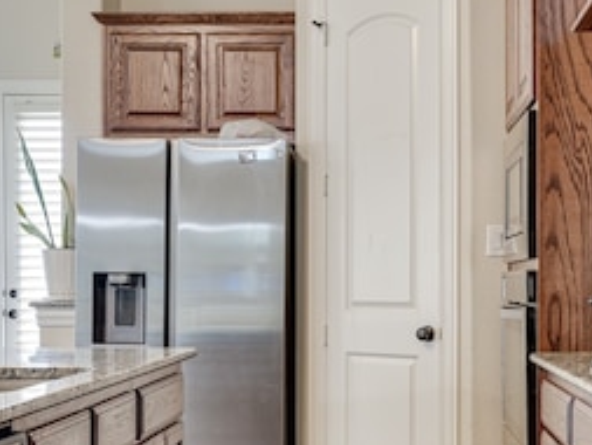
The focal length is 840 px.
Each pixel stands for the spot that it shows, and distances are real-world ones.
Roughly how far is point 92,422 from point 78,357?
21.4 inches

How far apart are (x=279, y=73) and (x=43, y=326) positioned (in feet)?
5.67

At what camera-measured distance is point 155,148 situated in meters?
3.94

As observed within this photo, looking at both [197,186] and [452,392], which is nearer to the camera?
[452,392]

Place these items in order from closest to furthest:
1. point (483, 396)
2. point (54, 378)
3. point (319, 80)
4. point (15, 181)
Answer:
point (54, 378) → point (483, 396) → point (319, 80) → point (15, 181)

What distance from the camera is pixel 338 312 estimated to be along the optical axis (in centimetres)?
367

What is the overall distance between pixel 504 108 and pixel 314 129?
2.97ft

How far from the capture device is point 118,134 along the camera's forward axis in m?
4.43

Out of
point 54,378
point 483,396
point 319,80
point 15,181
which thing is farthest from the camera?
point 15,181

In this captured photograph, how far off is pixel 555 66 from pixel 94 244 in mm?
2250

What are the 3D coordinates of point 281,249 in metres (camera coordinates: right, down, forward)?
(-0.05, 0.13, 3.73)

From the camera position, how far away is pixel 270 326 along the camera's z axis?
372 centimetres

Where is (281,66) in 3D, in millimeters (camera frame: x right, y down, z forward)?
(-57, -779, 4376)

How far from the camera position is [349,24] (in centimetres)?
376

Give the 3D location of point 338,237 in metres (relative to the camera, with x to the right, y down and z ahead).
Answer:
(0.19, 0.07, 3.71)

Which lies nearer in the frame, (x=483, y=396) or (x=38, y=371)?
(x=38, y=371)

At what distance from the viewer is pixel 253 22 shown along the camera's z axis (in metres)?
4.40

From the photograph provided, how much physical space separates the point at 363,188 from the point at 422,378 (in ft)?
2.83

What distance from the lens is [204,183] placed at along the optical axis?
12.6ft

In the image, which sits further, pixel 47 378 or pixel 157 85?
pixel 157 85

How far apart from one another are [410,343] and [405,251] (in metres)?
0.38

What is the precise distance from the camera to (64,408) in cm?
176

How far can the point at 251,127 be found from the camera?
13.4 ft
